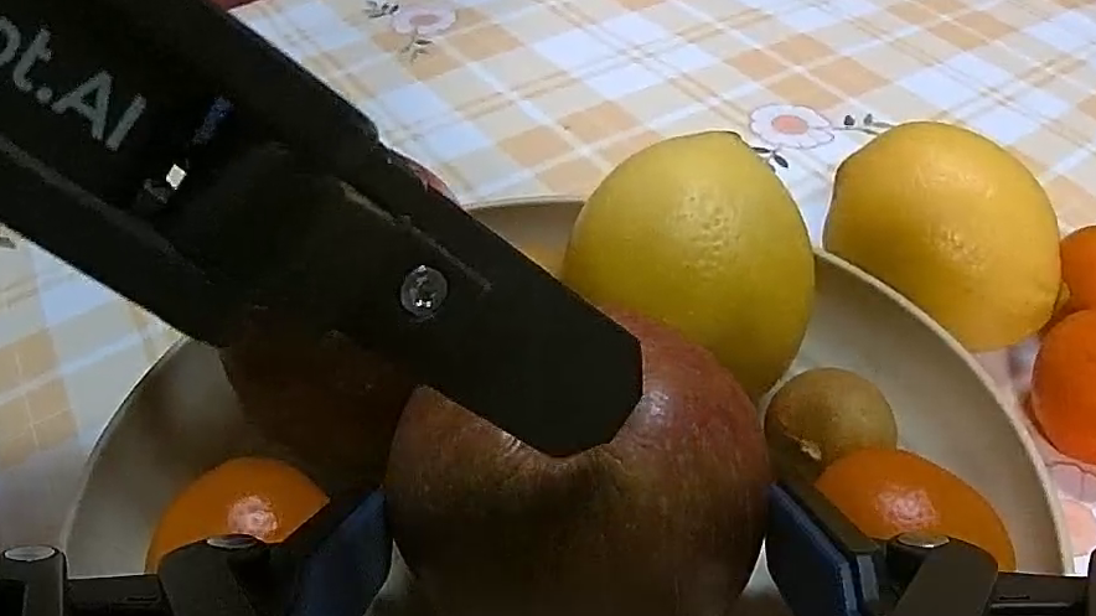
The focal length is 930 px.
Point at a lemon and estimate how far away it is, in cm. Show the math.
Pixel: (693, 237)
Opposite edges: (601, 182), (813, 304)
Apparent span = √((813 − 601)² + (304 − 182)²) = 245 px
Physical span ≈ 5.1 cm
Depth = focal length × physical span / apparent span = 930 × 5.1 / 245 = 19.4 cm
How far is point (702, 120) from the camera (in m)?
0.32
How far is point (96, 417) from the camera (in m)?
0.22
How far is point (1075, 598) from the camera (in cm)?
8.2
